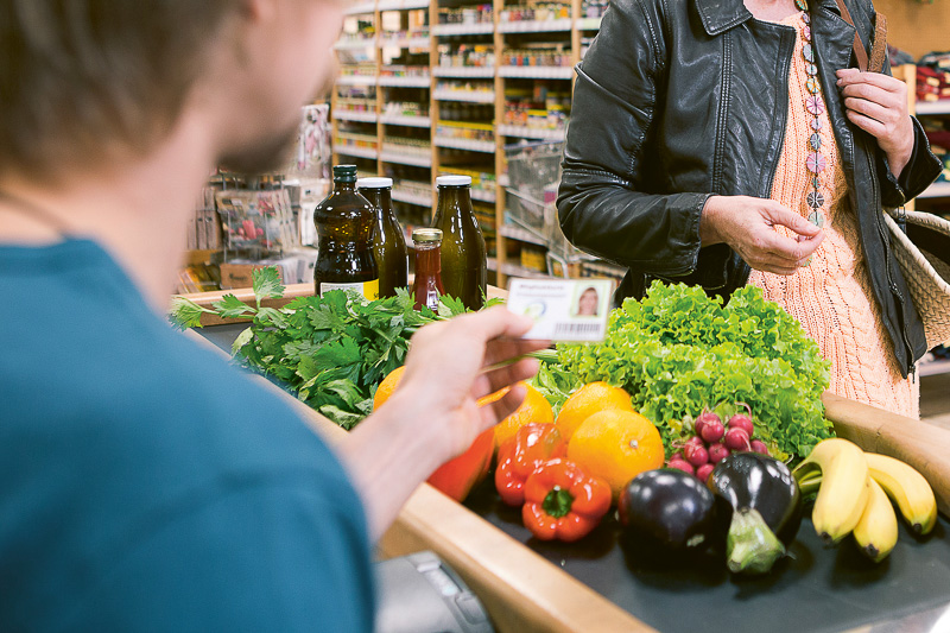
- viewer distance to the eggplant seen at [757, 510]: 1.20 m.
- the green glass bottle seen at [461, 242] camera depth: 1.87 m.
- farther of the banana bunch seen at [865, 497] and the parsley bunch seen at [322, 341]: The parsley bunch.
- direct distance the eggplant seen at [757, 510]–point [211, 422]: 0.57 m.
- the bottle on shelf seen at [346, 239] camera distance: 1.76 m.
- point [211, 422] depth: 0.81 m.
- nearer item, point [665, 309] vs point [239, 121]: Point [239, 121].
- point [671, 210] depth estimate: 1.66 m.
